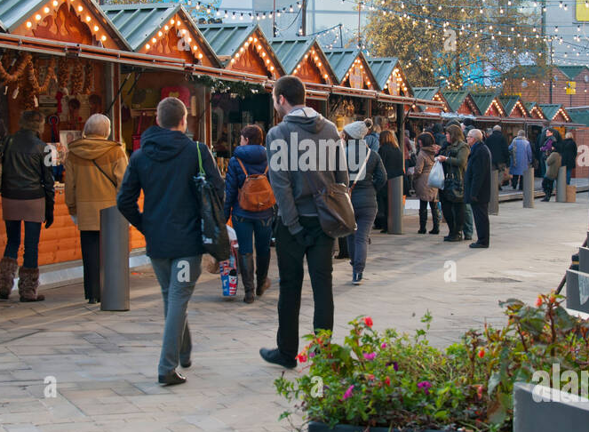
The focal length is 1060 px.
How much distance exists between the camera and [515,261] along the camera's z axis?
47.1 feet

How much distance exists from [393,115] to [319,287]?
1751cm

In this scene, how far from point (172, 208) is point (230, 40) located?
985 cm

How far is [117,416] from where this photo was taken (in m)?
6.17

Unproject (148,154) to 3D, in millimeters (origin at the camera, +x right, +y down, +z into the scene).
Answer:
(-940, -399, 6896)

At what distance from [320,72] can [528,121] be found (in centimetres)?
1821

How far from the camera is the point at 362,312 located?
9848 mm

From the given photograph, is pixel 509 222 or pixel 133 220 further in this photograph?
pixel 509 222

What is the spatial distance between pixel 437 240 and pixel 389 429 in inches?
557

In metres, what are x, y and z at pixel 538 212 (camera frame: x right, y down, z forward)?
(5.75, -0.09, 24.93)

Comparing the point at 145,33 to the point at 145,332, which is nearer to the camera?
the point at 145,332

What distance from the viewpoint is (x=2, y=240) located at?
11.1 meters

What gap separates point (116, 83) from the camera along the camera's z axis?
44.8 feet

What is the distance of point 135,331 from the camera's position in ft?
29.6

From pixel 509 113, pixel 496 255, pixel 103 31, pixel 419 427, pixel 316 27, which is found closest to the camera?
pixel 419 427

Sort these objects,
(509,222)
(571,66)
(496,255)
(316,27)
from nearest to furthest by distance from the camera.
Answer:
1. (496,255)
2. (509,222)
3. (316,27)
4. (571,66)

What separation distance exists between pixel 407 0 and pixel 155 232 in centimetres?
3275

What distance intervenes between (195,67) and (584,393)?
10384 mm

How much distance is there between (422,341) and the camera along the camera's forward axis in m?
4.11

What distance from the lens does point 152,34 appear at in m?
13.3

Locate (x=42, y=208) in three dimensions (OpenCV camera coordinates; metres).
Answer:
(-2.43, -0.07, 10.31)

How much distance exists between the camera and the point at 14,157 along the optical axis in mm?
10155

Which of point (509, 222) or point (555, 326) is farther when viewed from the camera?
point (509, 222)
